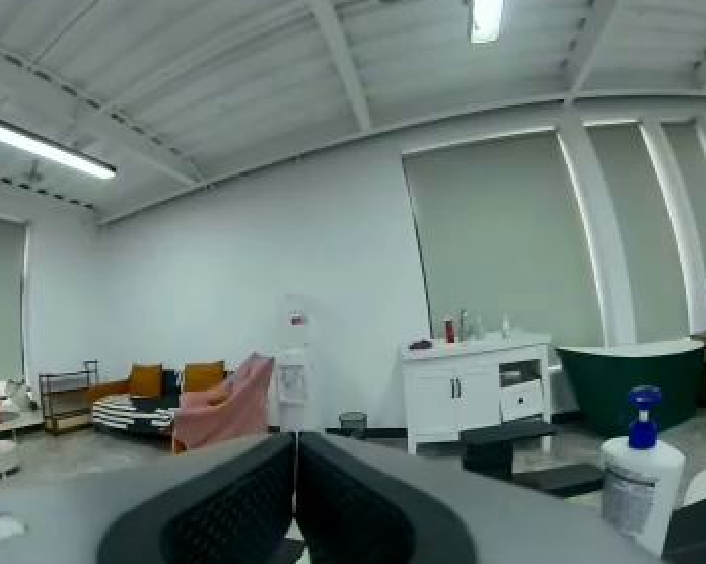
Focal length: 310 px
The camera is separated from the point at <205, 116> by 2.18 meters.
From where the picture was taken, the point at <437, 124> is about 2.68 meters away.
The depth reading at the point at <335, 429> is 2.50 meters.
